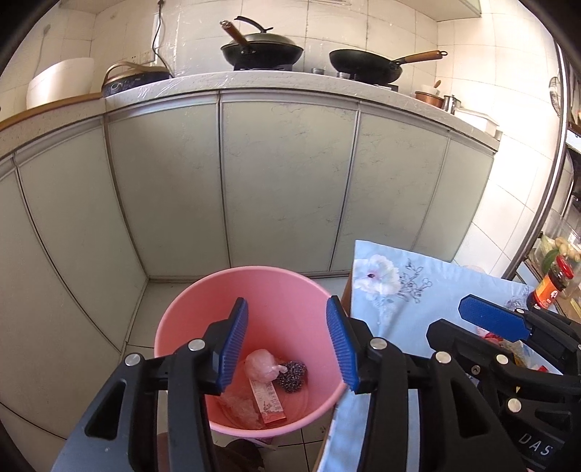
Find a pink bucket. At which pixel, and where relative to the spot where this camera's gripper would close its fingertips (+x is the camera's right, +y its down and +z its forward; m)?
(171, 327), offset (-0.143, 0.063, 0.102)

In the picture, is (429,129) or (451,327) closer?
(451,327)

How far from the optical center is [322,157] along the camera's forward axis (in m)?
0.633

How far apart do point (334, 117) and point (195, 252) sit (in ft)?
2.158

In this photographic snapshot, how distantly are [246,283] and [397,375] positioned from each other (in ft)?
0.917

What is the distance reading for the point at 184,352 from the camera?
0.071m

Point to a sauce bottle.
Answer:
(552,283)

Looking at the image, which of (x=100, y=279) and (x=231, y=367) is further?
(x=100, y=279)

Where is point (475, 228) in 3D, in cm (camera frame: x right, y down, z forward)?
(96.6, -9.1, 85.8)

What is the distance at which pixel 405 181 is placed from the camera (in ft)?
2.328

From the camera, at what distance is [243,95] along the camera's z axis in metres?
0.492

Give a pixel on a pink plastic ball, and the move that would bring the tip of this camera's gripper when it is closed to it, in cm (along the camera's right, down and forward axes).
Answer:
(260, 366), offset (-5.0, 17.5, 22.0)

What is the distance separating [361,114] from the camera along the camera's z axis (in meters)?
0.556

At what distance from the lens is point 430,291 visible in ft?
0.993

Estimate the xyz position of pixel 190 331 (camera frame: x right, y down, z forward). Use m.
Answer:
(-0.135, 0.116, 0.270)

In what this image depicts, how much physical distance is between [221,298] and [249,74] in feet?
1.762

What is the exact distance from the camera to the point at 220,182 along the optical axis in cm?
63.8

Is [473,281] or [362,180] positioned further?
[362,180]

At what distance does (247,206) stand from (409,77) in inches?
48.89

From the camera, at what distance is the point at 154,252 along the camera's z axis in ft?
2.462

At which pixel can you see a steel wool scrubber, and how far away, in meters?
(292, 375), 0.358 meters
